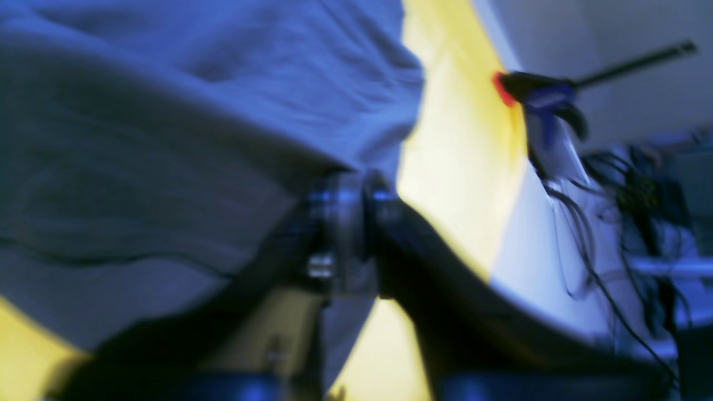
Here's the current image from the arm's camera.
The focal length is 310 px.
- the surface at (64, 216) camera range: 13 centimetres
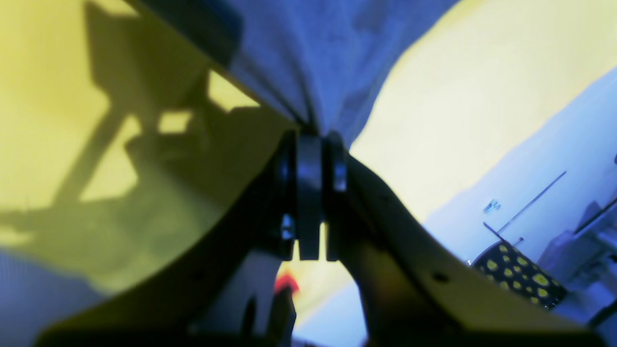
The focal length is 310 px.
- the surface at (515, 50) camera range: 21 centimetres
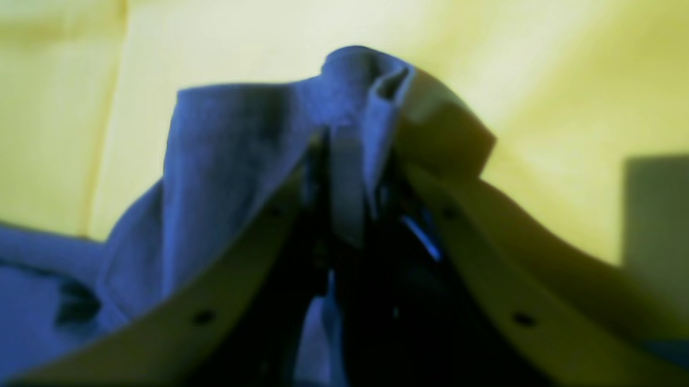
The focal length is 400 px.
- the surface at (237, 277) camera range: 7 centimetres
